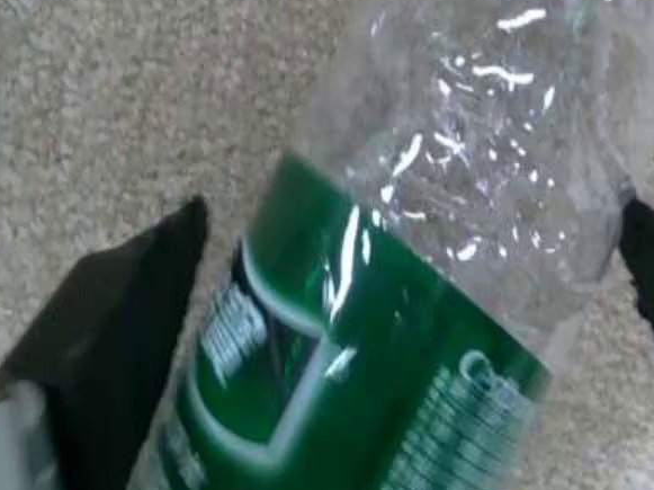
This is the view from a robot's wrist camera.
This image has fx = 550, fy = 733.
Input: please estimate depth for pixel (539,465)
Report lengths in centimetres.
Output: 14.7
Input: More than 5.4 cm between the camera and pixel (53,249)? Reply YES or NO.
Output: YES.
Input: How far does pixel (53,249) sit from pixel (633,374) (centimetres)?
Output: 15.0
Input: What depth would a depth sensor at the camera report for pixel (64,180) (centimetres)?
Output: 13.0
